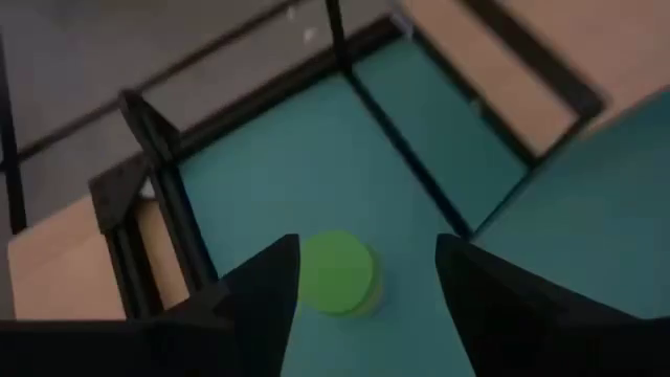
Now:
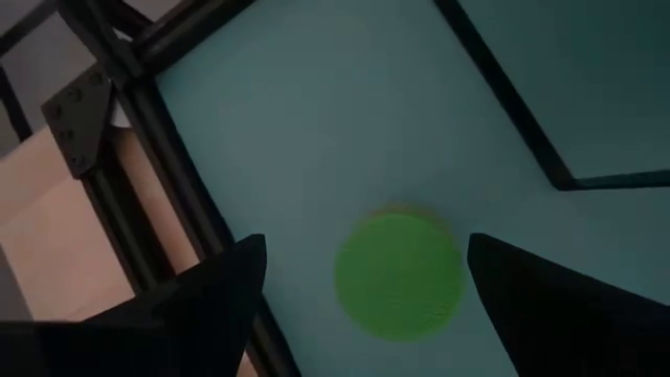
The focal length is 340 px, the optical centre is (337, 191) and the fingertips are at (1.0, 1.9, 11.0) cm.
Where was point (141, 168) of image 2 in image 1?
[155, 229]
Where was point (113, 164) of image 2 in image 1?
[133, 226]
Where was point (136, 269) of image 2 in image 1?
[137, 310]
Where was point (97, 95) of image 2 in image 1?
[134, 173]
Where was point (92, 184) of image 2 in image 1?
[114, 239]
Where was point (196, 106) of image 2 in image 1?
[206, 184]
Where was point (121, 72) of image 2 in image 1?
[156, 157]
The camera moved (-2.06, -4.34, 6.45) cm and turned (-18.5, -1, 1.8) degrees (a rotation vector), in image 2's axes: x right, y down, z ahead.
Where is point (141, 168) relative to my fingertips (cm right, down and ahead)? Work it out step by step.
In image 1: (155, 229)
Lens distortion: small
Without the rotation = (155, 229) rotated by (18.5, 1, -1.8) degrees = (160, 124)
Disparity in y = 124 - 168 = -44 px
Pixels from centre = 124 - 191 = -67 px
Depth = (focal length · move down - pixels from centre · move ahead) / disparity = (340 · (-4.34) - (-67) · 6.45) / (-44) = (-1475.6 - (-432.15)) / (-44) = -1043.45 / (-44) = 23.7 cm
Right of the camera = (x - centre x) · depth / focal length = (141 - 337) · 23.7 / 340 = -13.7 cm
Down from the camera = (y - centre y) · depth / focal length = (168 - 191) · 23.7 / 340 = -1.6 cm
Offset = (right, down, depth) - fingertips = (-13.7, -1.6, 23.7) - (1.0, 1.9, 11.0) = (-14.7, -3.5, 12.7) cm
Between the fingers? no
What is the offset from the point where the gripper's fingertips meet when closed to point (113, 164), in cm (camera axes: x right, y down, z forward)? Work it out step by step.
In image 1: (133, 226)
Lens distortion: small
Without the rotation = (133, 226) rotated by (18.5, 1, -1.8) degrees = (137, 122)
Disparity in y = 122 - 164 = -42 px
Pixels from centre = 122 - 191 = -69 px
Depth = (focal length · move down - pixels from centre · move ahead) / disparity = (340 · (-4.34) - (-69) · 6.45) / (-42) = (-1475.6 - (-445.05)) / (-42) = -1030.55 / (-42) = 24.5 cm
Right of the camera ≈ -16.4 cm
Down from the camera ≈ -2.0 cm
Offset = (right, down, depth) - fingertips = (-16.4, -2.0, 24.5) - (1.0, 1.9, 11.0) = (-17.4, -3.9, 13.5) cm
Between the fingers? no
